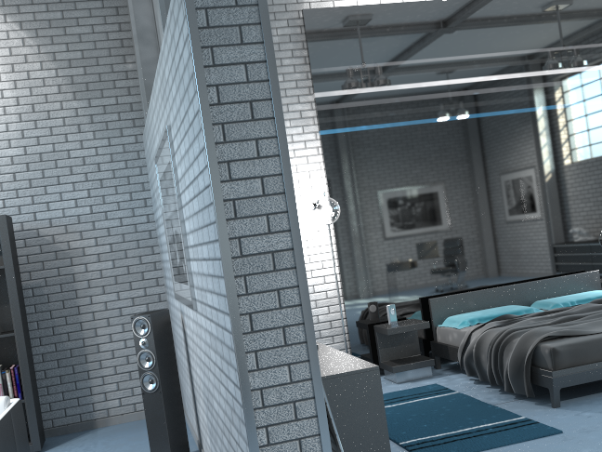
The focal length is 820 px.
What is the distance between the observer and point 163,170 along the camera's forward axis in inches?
210

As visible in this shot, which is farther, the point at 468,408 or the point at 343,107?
the point at 343,107

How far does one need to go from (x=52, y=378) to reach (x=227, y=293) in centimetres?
468

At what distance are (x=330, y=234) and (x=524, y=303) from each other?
6.96ft

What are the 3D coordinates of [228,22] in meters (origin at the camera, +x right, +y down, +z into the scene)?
(-0.27, -0.76, 3.13)

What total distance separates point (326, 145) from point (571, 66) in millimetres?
2720

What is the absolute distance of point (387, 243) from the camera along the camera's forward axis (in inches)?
307

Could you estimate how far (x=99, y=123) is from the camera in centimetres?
742

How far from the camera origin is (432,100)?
26.1 feet

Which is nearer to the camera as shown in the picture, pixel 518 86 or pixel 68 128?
pixel 68 128

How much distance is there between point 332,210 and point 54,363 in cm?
276

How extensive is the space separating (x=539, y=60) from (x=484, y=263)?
212cm

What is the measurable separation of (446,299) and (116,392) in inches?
123

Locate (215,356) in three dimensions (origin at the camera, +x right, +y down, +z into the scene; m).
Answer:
(-0.41, 0.62, 3.91)

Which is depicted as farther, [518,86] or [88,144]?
[518,86]

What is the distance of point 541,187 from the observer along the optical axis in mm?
8167

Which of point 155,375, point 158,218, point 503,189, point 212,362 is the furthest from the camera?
point 503,189

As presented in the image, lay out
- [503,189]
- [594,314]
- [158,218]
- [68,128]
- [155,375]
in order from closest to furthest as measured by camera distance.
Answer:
1. [155,375]
2. [594,314]
3. [158,218]
4. [68,128]
5. [503,189]

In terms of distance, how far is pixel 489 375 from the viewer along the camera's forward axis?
248 inches

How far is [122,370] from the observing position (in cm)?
736

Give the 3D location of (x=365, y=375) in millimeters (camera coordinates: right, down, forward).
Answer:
(340, 784, 4299)

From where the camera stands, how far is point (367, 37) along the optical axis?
784 centimetres

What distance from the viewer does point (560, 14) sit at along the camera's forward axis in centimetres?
830
